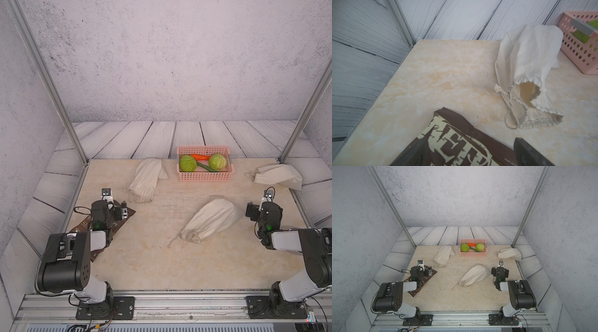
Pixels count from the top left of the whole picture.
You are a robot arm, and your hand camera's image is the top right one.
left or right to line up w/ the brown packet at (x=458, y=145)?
left
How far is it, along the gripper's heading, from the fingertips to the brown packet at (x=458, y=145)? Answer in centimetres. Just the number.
1.4
